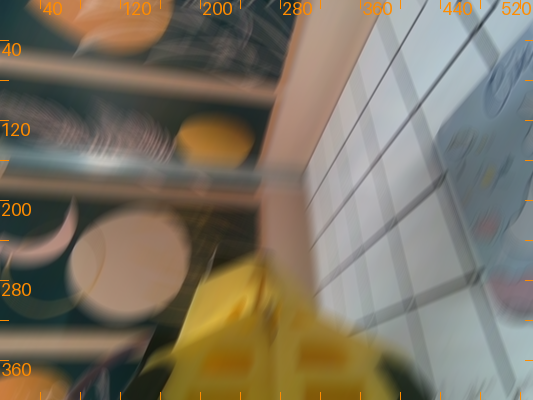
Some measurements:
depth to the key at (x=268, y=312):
8.5 centimeters
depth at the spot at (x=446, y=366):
30.6 centimeters
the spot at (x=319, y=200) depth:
70.1 centimeters
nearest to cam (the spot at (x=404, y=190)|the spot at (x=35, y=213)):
The spot at (x=404, y=190)
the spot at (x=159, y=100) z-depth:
67.1 centimeters
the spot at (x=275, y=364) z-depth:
6.2 centimeters
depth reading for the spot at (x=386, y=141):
44.4 centimeters
